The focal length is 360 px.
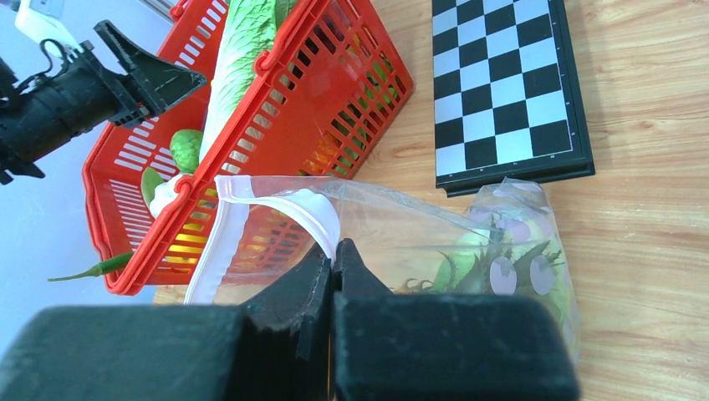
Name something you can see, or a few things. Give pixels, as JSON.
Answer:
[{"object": "pale zipper", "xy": [219, 241]}]

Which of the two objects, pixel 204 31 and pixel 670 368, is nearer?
pixel 670 368

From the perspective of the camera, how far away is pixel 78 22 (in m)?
0.72

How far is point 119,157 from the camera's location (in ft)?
1.92

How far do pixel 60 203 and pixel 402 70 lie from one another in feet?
2.29

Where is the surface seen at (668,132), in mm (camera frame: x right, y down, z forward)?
(304, -63, 339)

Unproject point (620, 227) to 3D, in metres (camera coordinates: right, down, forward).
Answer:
(0.257, 0.028, 0.338)

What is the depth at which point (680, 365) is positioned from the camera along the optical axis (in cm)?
28.7

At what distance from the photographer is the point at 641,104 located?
359mm

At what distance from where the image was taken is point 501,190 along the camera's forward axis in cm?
37.1

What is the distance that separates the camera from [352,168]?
0.54 meters

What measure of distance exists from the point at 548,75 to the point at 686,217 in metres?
0.19

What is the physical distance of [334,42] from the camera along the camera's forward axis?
392 millimetres

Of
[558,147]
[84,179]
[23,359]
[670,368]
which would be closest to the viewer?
[23,359]

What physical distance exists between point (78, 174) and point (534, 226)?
82.5cm

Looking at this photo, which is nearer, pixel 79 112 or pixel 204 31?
pixel 79 112

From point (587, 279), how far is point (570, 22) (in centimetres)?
30.7

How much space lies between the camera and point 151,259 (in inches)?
14.88
